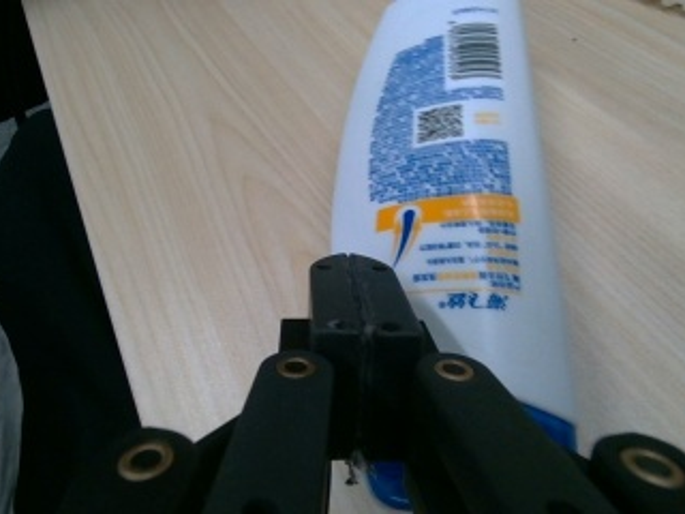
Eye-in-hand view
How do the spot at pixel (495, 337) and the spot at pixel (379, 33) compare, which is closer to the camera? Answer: the spot at pixel (495, 337)
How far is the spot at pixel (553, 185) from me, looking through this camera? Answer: 159mm
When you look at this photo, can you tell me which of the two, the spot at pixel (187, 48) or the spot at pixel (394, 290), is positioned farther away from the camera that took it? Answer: the spot at pixel (187, 48)
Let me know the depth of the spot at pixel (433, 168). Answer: 126mm
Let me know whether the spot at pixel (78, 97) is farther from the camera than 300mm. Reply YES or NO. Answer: NO
